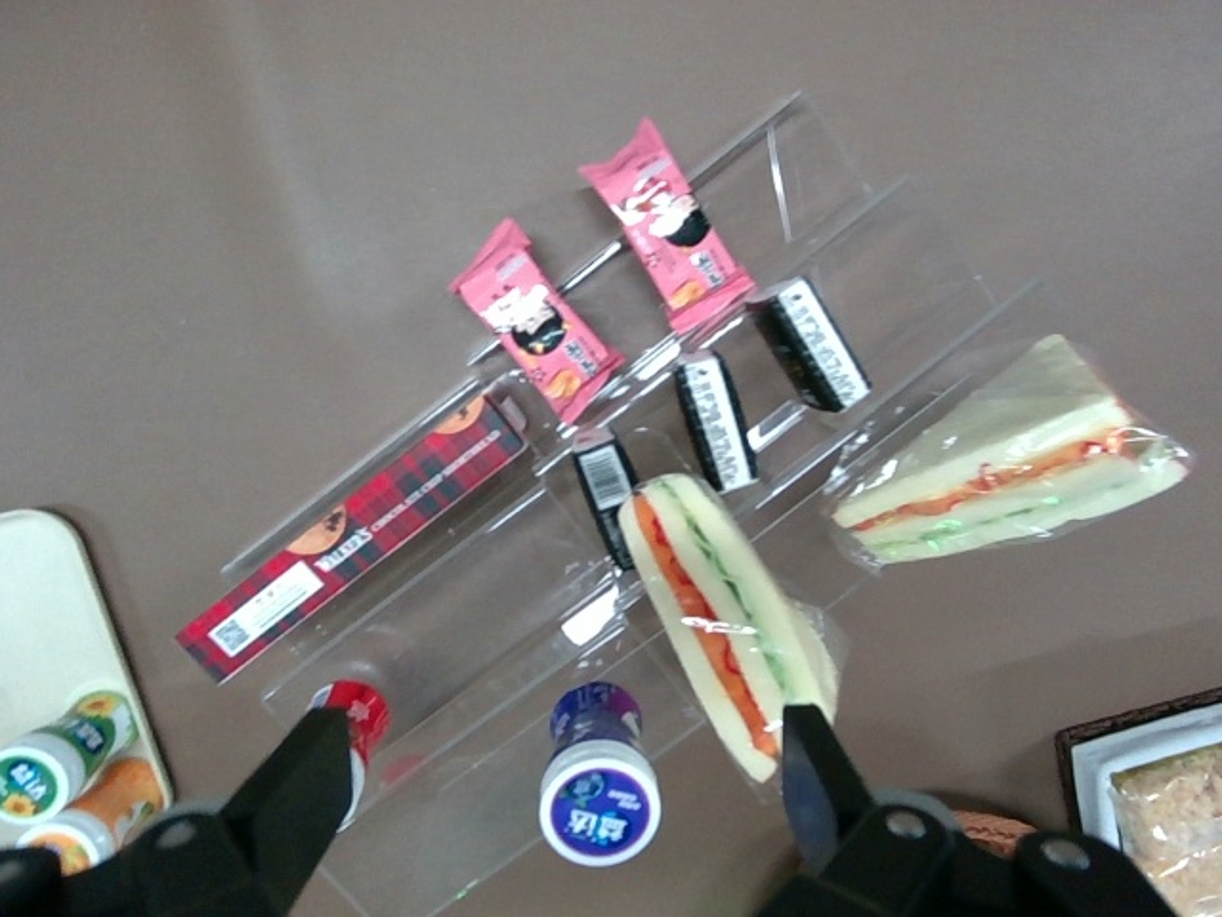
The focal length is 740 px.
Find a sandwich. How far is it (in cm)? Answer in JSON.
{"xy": [1041, 449], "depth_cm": 31.2}
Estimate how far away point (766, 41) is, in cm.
50.0
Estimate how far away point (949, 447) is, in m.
0.35
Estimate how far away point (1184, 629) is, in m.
0.58
